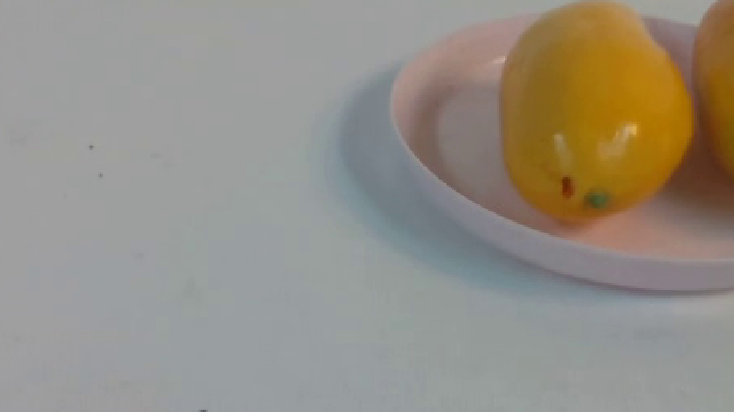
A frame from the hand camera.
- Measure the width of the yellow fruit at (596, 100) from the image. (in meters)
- 0.063 meters
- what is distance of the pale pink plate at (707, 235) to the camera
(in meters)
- 0.348 meters
